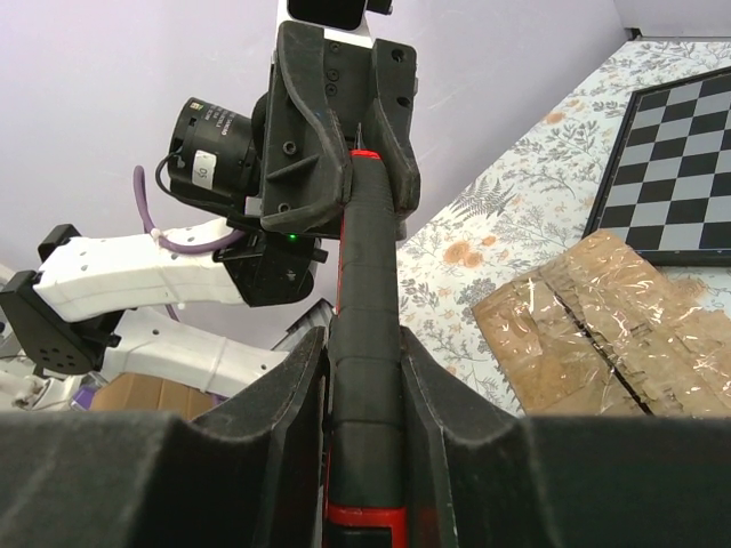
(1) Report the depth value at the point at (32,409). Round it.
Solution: About 121 cm.
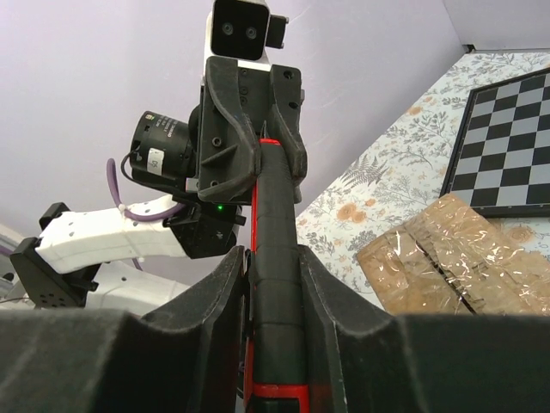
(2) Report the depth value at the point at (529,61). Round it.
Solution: About 65 cm.
